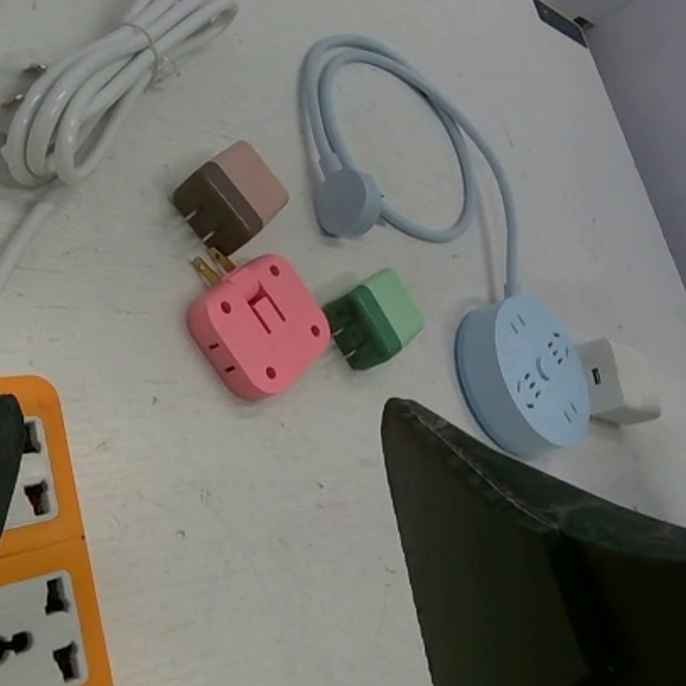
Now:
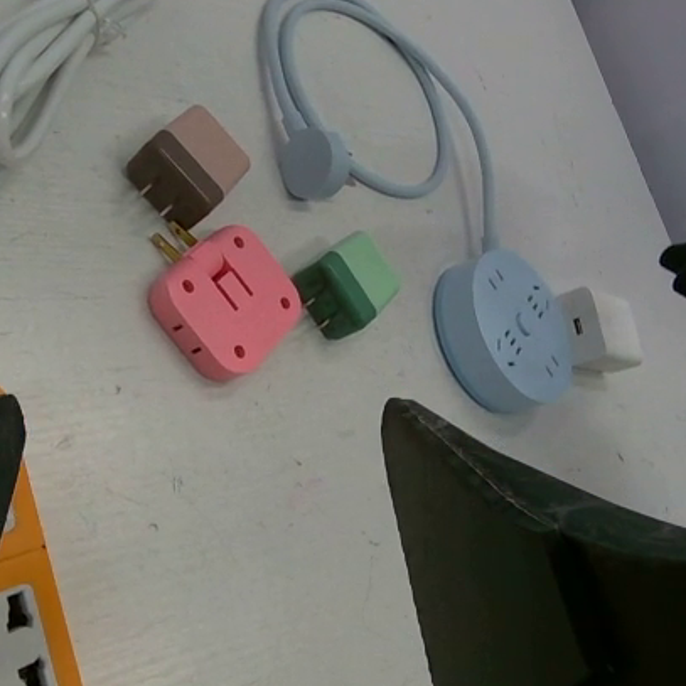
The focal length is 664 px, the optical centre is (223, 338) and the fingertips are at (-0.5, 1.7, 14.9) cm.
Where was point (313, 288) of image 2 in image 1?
[341, 319]
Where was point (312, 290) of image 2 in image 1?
[341, 321]
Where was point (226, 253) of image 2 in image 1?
[262, 280]
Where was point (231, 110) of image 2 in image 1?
[272, 148]
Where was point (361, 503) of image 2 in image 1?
[379, 530]
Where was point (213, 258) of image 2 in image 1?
[249, 283]
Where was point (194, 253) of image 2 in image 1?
[232, 278]
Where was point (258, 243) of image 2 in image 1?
[293, 272]
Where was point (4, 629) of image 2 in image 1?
[42, 611]
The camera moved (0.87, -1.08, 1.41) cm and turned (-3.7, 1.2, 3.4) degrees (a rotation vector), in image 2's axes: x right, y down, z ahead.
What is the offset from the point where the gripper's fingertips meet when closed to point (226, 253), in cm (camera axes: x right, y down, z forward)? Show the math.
Match in image 1: (262, 280)
Lens distortion: small
Corrected for the turn = (262, 280) rotated by (3.7, -1.2, -3.4) degrees = (244, 235)
Parallax in x = 244 - 226 = 18 px
Pixels from centre = 244 - 223 = 21 px
Depth = (focal length * move right - pixels from centre * move ahead) / parallax = (664 * 0.87 - 21 * 1.41) / 18 = (577.68 - 29.61) / 18 = 548.07 / 18 = 30.4 cm
Right of the camera = (x - centre x) * depth / focal length = (226 - 223) * 30.4 / 664 = 0.1 cm
Down from the camera = (y - centre y) * depth / focal length = (253 - 338) * 30.4 / 664 = -3.9 cm
From the fingertips = (right, down, depth) - fingertips = (0.1, -3.9, 30.4) - (-0.5, 1.7, 14.9) = (0.6, -5.6, 15.5) cm
Is that point where the fingertips would close? no
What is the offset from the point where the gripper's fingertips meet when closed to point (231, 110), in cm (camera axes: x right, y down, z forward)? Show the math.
Match in image 1: (272, 148)
Lens distortion: small
Corrected for the turn = (272, 148) rotated by (3.7, -1.2, -3.4) degrees = (246, 99)
Parallax in x = 246 - 231 = 15 px
Pixels from centre = 246 - 223 = 23 px
Depth = (focal length * move right - pixels from centre * move ahead) / parallax = (664 * 0.87 - 23 * 1.41) / 15 = (577.68 - 32.43) / 15 = 545.25 / 15 = 36.4 cm
Right of the camera = (x - centre x) * depth / focal length = (231 - 223) * 36.4 / 664 = 0.4 cm
Down from the camera = (y - centre y) * depth / focal length = (110 - 338) * 36.4 / 664 = -12.5 cm
From the fingertips = (right, down, depth) - fingertips = (0.4, -12.5, 36.4) - (-0.5, 1.7, 14.9) = (0.9, -14.2, 21.5) cm
Is that point where the fingertips would close? no
